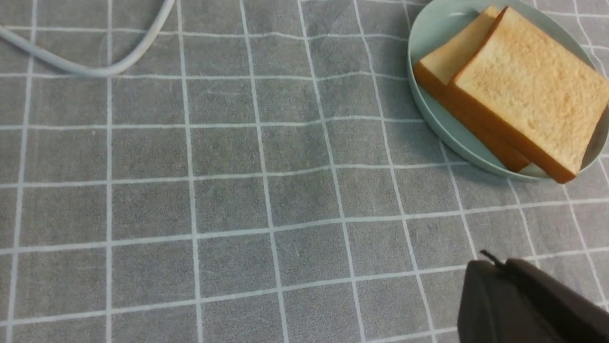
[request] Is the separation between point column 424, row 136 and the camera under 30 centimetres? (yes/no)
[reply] No.
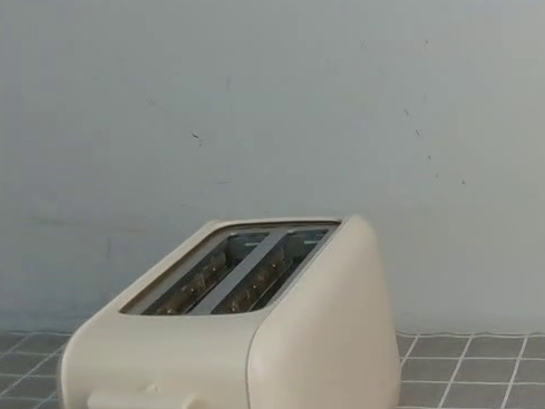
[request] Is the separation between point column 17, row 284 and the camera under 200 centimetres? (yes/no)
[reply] Yes.
